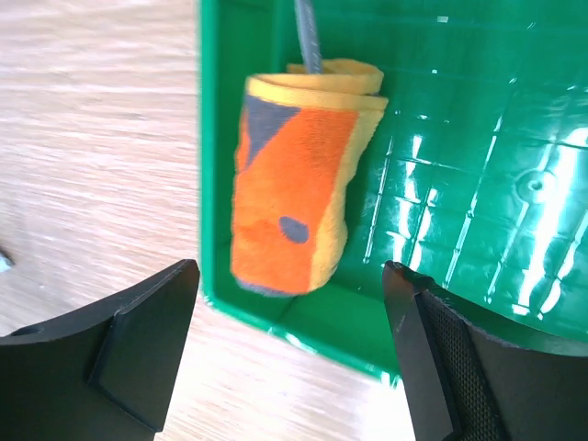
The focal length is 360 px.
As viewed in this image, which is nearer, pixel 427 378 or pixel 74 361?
pixel 74 361

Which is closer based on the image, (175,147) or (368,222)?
(368,222)

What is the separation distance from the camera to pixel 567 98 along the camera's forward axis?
0.18 meters

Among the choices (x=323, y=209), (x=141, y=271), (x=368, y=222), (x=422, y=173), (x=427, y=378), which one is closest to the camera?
(x=427, y=378)

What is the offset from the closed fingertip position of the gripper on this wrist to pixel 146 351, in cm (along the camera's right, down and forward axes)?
(-3.8, 1.8, -5.0)

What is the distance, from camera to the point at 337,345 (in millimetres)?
230

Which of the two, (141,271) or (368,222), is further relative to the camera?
(141,271)

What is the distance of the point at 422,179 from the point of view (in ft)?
0.74

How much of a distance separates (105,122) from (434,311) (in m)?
0.33

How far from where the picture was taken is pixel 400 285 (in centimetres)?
12.9

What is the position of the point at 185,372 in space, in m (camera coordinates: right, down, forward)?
(-0.130, 0.179, 0.420)

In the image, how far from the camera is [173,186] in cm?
32.0

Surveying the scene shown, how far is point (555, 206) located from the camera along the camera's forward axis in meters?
0.20

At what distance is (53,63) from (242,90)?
0.23m

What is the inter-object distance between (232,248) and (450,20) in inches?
7.17

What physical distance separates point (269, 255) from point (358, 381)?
16.6 centimetres

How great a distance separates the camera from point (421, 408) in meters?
0.11

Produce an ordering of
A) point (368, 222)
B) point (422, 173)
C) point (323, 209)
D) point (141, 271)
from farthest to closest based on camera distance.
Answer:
point (141, 271), point (368, 222), point (422, 173), point (323, 209)

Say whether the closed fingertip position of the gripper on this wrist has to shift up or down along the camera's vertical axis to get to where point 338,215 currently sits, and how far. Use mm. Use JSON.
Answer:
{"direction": "up", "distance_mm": 21}

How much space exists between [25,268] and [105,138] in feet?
0.97

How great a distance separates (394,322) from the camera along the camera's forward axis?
5.34 inches

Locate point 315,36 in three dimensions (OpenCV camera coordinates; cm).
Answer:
(1.0, -8.9, 17.2)

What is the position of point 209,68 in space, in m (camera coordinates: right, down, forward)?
(-0.046, -0.082, 0.194)

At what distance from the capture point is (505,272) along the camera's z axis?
22.3 centimetres

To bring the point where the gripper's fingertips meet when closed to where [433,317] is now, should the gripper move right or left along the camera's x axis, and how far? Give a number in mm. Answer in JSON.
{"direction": "right", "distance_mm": 41}

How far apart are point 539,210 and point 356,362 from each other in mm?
139

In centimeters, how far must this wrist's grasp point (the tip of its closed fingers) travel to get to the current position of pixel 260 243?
7.2
